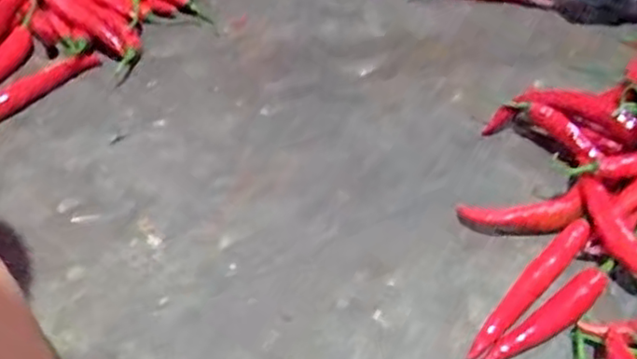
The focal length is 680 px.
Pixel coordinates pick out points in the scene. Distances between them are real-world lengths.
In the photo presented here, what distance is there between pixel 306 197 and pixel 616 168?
0.23 metres

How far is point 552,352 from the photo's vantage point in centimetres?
42.1

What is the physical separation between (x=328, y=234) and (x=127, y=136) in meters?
0.21

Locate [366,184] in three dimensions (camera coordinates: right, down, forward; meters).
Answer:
(0.038, 0.004, 0.529)

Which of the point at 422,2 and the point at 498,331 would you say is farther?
the point at 422,2

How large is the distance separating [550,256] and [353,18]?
0.36 metres

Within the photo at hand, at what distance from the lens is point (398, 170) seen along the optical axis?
539 mm

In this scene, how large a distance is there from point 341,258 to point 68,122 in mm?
276

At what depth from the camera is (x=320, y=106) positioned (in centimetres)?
60.3

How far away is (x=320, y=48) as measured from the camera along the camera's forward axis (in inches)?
27.00

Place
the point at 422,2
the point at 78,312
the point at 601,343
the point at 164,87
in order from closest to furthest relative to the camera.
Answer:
the point at 601,343 < the point at 78,312 < the point at 164,87 < the point at 422,2

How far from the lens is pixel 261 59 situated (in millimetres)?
656

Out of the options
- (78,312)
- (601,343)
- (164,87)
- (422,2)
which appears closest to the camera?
(601,343)

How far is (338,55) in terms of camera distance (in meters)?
0.67

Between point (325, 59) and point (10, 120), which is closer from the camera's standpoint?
point (10, 120)

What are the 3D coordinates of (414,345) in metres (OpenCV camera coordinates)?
(0.062, 0.107, 0.428)

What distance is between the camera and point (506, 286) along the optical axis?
1.470ft

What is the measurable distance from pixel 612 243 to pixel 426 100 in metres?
0.21

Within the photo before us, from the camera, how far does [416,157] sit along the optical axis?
545 mm

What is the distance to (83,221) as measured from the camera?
51.5 centimetres

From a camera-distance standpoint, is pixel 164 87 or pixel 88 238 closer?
pixel 88 238

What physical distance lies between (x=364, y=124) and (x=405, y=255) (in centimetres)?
14.0

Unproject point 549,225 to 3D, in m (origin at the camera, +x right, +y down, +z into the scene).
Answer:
(0.163, 0.032, 0.472)
